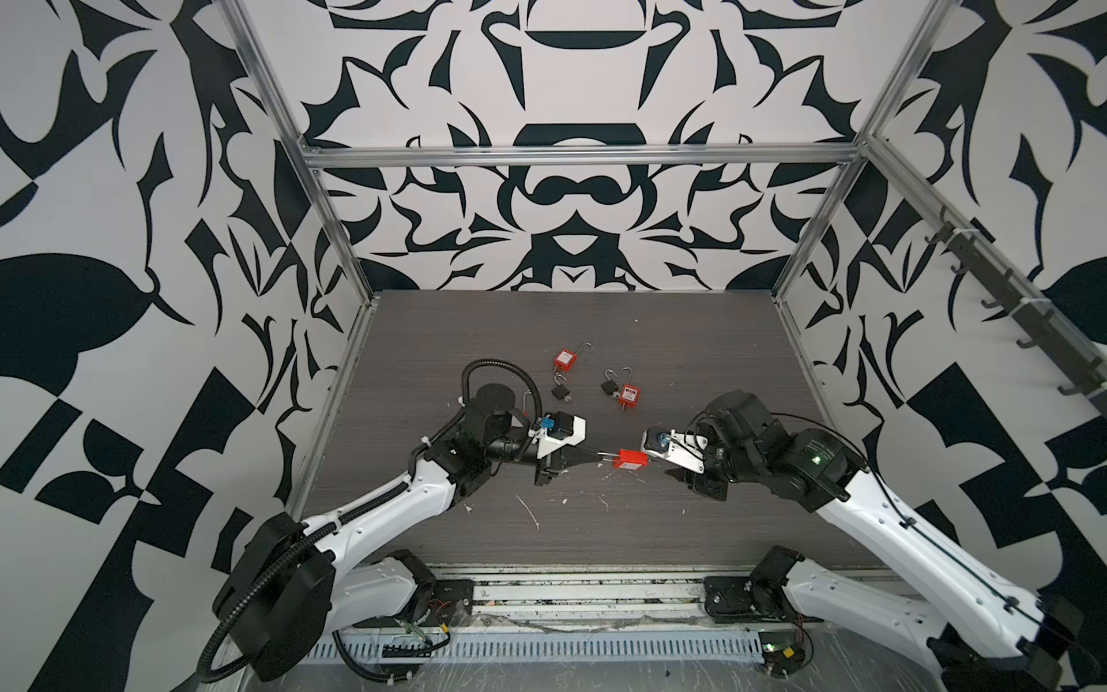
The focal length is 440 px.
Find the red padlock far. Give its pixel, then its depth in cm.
(565, 358), 108.1 cm
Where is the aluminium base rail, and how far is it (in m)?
(571, 595), 0.776 m
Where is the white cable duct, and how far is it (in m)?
(587, 645), 0.718 m
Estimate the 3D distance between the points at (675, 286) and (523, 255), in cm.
45.3
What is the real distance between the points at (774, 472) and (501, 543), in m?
0.53
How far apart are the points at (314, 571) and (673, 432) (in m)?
0.46
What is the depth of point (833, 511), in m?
0.47
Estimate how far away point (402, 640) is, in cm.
74.1
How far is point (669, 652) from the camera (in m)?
0.71
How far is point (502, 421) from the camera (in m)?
0.62
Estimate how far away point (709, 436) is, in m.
0.66
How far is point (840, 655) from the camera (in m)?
0.71
